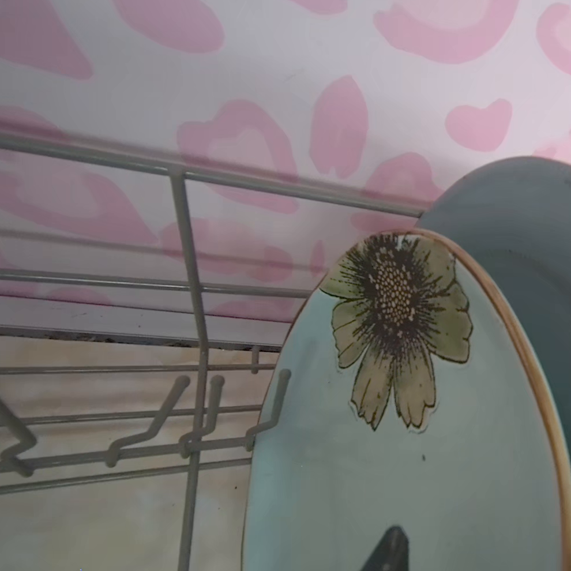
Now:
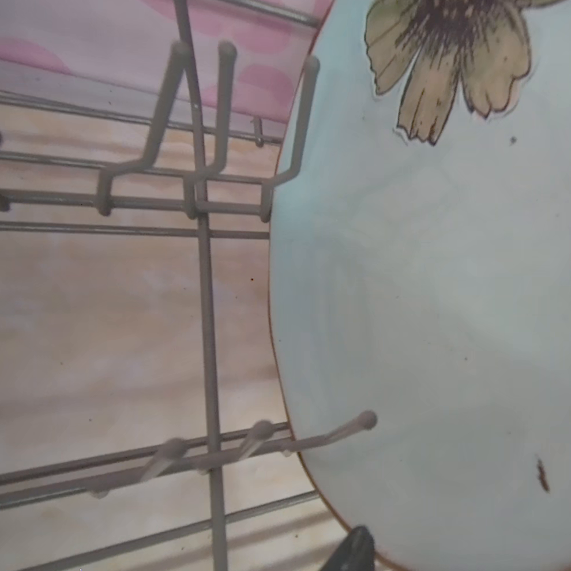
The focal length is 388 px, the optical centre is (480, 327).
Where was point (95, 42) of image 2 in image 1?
[135, 284]
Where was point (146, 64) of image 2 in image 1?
[173, 294]
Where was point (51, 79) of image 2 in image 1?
[95, 317]
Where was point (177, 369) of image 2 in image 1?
out of view
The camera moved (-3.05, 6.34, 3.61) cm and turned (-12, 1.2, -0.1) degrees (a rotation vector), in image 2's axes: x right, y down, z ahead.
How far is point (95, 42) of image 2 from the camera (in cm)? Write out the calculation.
In image 1: (135, 284)
Lens distortion: small, but non-square pixels can throw off triangulation
Estimated depth ~ 21.0 cm
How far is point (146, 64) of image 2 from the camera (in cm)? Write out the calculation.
In image 1: (173, 294)
Lens distortion: small, but non-square pixels can throw off triangulation
Estimated depth ~ 22.3 cm
